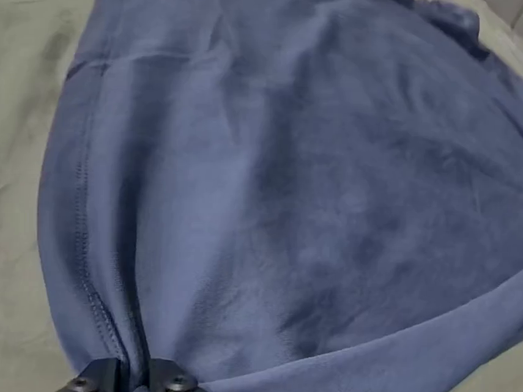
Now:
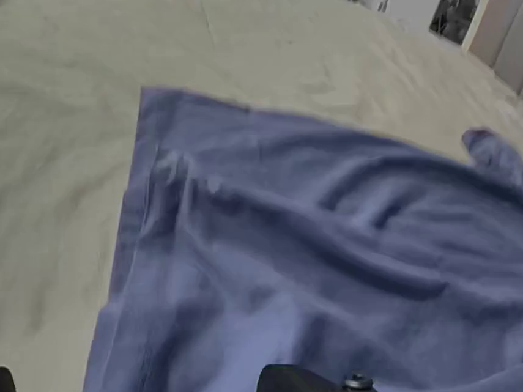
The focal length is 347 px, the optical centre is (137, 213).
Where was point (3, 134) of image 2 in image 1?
out of view
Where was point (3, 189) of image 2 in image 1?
out of view
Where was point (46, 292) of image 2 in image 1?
out of view
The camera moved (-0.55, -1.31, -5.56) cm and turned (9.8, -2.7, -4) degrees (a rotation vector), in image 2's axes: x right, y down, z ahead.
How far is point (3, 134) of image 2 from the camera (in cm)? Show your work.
Match in image 1: out of view, so can't triangulate
Depth: about 26.9 cm
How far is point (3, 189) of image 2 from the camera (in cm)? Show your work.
Match in image 1: out of view, so can't triangulate
Depth: about 23.0 cm
